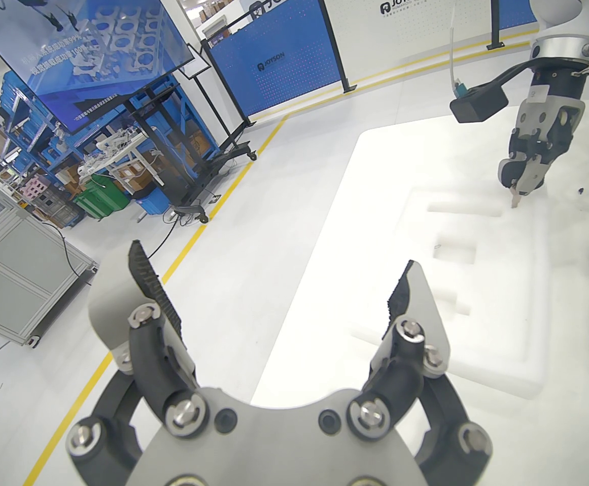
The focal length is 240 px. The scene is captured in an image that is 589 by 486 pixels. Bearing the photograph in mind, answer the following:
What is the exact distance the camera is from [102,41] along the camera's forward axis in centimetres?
154.3

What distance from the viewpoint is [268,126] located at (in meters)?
3.301

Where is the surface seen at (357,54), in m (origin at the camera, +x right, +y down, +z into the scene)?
(0.696, -2.069, 2.666)

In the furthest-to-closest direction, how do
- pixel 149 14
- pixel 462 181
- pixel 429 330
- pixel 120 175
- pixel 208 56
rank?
pixel 208 56, pixel 120 175, pixel 149 14, pixel 462 181, pixel 429 330

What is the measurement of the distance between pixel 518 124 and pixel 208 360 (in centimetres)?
128.4

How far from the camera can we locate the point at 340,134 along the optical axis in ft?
7.329

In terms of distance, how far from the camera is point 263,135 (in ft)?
10.252

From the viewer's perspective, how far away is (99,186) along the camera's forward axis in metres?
3.330

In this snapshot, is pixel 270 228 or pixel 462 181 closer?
pixel 462 181

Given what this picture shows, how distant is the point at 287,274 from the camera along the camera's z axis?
1.304m

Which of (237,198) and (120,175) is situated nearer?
(237,198)

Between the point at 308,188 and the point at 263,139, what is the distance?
61.21 inches

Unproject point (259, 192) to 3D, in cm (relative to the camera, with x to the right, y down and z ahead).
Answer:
(-30.2, -43.9, 209.6)

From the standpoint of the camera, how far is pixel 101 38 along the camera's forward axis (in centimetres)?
153.4

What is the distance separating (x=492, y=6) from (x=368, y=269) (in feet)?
10.283

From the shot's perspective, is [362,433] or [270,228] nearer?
[362,433]

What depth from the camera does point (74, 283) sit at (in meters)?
2.395

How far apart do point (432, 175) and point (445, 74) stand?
8.111ft

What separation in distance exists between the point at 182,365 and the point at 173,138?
2.745 meters

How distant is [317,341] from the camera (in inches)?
13.61

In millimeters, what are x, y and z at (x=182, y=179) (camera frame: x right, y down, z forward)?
(-1093, -618, 2314)

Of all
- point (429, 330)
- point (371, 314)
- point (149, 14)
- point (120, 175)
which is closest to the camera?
point (429, 330)

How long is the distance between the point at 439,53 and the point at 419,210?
305.9 centimetres
